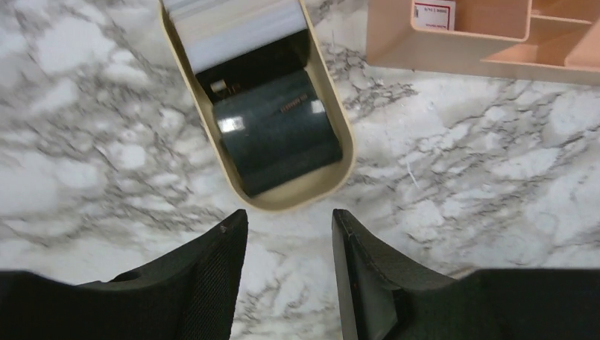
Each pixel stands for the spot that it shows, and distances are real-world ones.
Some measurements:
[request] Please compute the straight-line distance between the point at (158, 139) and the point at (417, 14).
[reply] 24.3 cm.
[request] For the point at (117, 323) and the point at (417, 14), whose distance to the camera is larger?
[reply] The point at (417, 14).
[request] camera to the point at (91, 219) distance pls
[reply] 26.8 cm.
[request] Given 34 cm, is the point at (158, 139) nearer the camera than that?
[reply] Yes.
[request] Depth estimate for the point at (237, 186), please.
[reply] 25.6 cm.
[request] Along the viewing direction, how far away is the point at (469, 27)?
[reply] 26.7 cm.
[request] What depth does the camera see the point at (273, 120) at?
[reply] 26.6 cm.
